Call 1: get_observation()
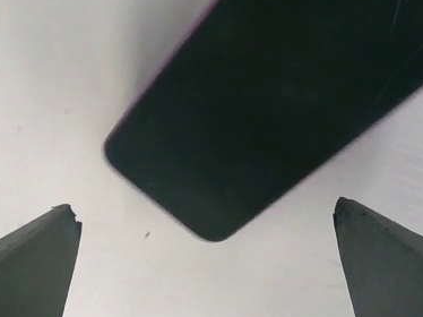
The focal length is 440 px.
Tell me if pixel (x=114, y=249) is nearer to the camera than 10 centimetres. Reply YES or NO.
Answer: NO.
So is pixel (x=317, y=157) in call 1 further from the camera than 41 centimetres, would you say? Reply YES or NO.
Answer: NO.
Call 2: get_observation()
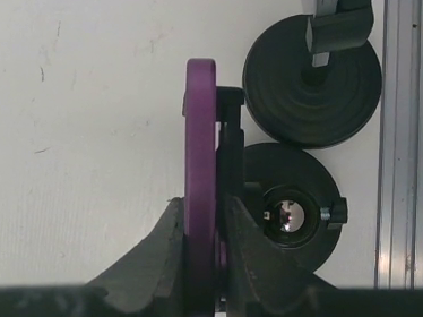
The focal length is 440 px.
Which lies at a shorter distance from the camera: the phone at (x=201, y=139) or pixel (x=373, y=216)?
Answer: phone at (x=201, y=139)
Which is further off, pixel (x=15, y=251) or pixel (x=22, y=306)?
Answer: pixel (x=15, y=251)
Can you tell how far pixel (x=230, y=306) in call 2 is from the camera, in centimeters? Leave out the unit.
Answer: 10.5
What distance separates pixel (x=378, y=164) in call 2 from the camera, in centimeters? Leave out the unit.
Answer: 36.1
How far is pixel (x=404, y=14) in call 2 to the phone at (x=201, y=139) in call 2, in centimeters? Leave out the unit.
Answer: 34.3
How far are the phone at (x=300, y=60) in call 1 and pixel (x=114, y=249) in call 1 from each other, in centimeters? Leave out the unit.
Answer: 15.1
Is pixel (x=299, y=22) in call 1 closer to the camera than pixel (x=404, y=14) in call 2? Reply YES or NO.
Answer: YES.
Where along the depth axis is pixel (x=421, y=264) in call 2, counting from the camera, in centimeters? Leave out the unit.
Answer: 35.6
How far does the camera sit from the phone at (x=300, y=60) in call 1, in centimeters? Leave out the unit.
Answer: 15.5
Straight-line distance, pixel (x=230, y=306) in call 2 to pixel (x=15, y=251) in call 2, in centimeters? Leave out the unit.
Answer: 32.0
